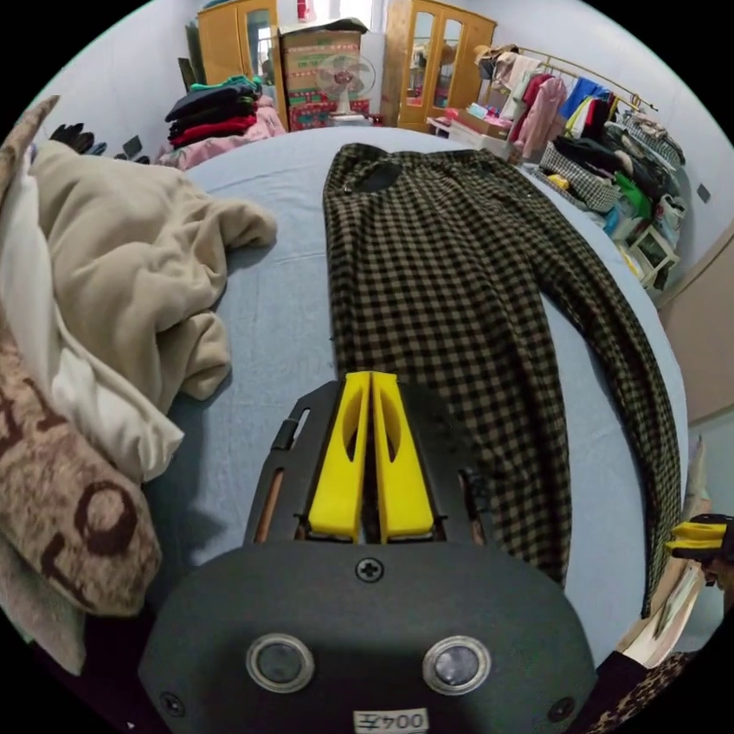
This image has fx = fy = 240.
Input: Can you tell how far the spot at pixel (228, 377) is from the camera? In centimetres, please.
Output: 20.6
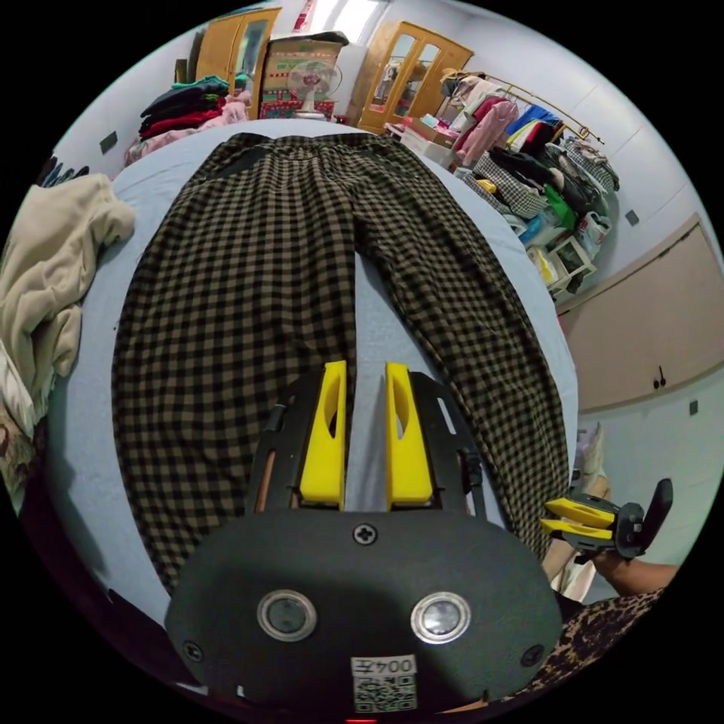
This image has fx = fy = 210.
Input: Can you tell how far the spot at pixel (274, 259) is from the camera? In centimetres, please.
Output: 18.8
